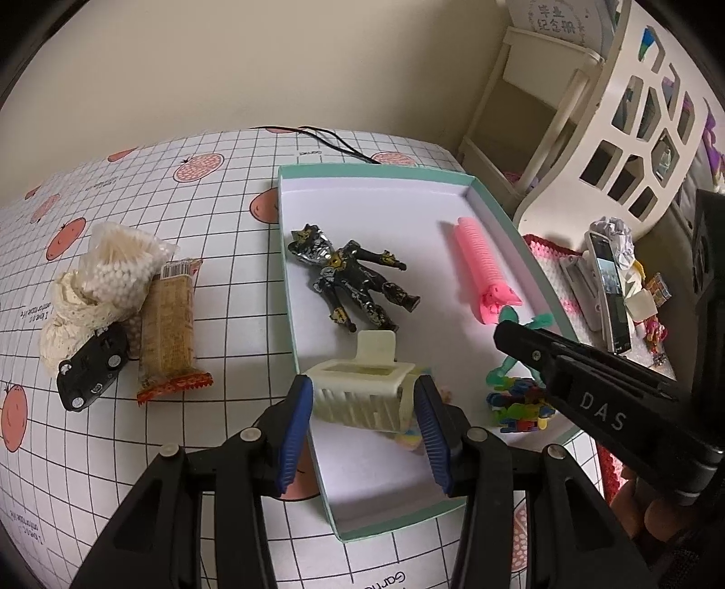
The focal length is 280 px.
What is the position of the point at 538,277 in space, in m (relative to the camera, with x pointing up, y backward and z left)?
(0.034, -0.229, -0.171)

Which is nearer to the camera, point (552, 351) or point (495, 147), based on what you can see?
point (552, 351)

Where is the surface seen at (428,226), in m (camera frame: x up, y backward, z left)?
(0.084, -0.261, -0.067)

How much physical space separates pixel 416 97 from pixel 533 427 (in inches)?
20.53

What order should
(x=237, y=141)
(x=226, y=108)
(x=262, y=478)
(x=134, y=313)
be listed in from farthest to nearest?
(x=226, y=108) > (x=237, y=141) > (x=134, y=313) > (x=262, y=478)

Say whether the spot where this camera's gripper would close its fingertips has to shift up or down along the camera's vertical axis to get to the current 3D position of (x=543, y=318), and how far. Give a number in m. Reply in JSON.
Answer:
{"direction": "up", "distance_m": 0.030}

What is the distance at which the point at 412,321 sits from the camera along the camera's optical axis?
20.1 centimetres

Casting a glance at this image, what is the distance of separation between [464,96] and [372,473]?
0.587 m

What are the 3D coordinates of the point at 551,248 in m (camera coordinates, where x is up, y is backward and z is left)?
(0.086, -0.308, -0.259)

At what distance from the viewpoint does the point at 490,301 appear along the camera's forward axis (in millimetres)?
207

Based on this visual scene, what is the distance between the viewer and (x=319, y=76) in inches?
13.11

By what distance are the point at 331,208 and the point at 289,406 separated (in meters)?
0.205

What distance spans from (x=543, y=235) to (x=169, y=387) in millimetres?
428

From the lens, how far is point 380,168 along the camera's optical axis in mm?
262

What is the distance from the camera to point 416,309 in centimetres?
20.7

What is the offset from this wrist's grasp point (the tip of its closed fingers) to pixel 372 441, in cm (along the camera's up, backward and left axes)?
(-4.2, -2.2, -0.7)

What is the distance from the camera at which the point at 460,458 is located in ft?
0.228

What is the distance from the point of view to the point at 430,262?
235mm

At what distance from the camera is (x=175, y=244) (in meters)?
0.197

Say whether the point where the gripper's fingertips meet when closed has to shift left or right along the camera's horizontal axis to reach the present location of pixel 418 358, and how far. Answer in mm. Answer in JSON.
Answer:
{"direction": "right", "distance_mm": 39}

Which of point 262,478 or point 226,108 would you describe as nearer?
point 262,478

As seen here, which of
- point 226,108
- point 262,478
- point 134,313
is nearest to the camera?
point 262,478

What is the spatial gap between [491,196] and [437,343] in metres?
0.195

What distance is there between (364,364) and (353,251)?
8.3 centimetres

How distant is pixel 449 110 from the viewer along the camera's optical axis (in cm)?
41.0

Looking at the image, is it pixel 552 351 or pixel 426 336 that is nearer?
pixel 552 351

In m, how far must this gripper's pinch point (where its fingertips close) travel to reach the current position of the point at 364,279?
0.072
